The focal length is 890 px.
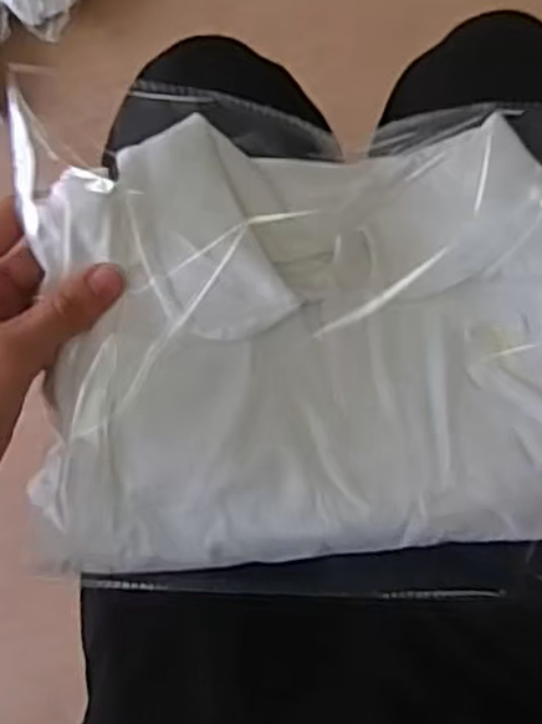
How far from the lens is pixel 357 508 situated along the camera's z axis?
0.399 meters

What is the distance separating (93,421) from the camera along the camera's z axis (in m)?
0.379

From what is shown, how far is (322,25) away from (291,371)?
752 millimetres

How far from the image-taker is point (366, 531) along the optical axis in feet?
1.324

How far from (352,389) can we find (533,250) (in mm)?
103

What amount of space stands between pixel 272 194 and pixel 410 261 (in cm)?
7.0

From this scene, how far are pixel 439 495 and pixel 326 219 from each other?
0.443ft

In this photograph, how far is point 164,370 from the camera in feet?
1.235

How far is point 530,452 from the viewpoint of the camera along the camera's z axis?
0.406m

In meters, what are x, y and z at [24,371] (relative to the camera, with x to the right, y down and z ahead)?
(-0.102, 0.004, 0.362)

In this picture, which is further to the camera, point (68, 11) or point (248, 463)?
point (68, 11)

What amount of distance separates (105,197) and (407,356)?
0.154 metres

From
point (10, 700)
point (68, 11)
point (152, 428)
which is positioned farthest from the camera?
point (10, 700)

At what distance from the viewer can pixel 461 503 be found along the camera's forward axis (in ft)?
1.327

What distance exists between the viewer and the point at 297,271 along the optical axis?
0.403 m

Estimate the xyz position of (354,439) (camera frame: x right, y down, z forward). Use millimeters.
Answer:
(38, 35, 403)

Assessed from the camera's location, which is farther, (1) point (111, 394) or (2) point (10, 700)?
(2) point (10, 700)

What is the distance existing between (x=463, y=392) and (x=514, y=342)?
0.033 meters

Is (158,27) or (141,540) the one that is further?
(158,27)

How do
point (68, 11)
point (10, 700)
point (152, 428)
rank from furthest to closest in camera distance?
1. point (10, 700)
2. point (68, 11)
3. point (152, 428)

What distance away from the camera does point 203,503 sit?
1.280 ft

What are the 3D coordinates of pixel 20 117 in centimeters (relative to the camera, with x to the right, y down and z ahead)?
(-10.3, -10.0, 36.3)

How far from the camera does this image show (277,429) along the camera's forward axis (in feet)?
1.290
